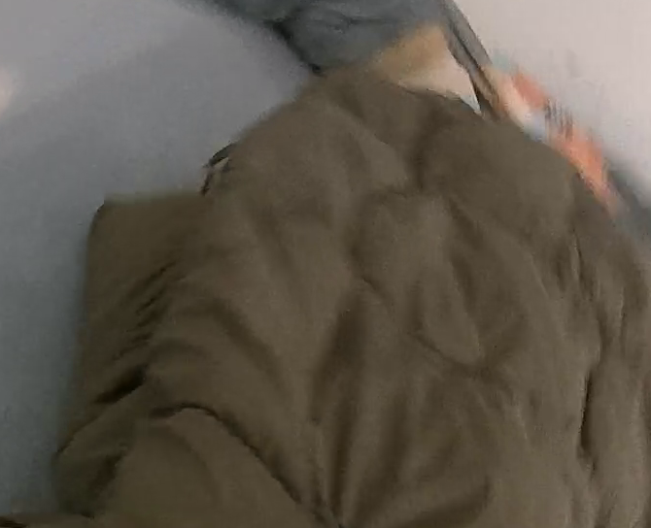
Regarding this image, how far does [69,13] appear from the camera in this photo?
12.85 inches

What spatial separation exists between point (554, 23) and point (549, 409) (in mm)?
882

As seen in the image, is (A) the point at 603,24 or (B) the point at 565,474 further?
(A) the point at 603,24

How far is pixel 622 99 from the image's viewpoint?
3.044 feet

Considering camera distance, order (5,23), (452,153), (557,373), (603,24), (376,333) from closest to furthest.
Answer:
(376,333) < (557,373) < (452,153) < (5,23) < (603,24)

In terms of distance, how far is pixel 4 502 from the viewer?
143 mm

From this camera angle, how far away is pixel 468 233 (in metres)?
0.208

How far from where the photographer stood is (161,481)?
88 millimetres

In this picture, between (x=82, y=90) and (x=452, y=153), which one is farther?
(x=82, y=90)

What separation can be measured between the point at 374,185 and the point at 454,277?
4.0 centimetres

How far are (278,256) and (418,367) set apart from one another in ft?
0.157

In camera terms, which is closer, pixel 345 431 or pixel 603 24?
pixel 345 431

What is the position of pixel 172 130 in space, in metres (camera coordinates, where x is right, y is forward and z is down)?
(-0.081, 0.321, -0.076)

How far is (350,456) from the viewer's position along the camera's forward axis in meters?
0.136

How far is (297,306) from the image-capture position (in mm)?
148

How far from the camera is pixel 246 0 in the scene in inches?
18.71

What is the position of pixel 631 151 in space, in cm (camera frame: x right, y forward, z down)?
(55.9, 97.8, -22.3)

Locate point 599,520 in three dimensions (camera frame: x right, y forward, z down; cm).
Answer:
(10.2, 18.3, 8.2)

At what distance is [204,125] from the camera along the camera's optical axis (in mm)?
348

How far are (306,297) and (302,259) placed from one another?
0.040 ft

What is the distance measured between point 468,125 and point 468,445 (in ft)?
0.503

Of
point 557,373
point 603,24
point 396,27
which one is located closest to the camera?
point 557,373

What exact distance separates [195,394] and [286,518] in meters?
0.032
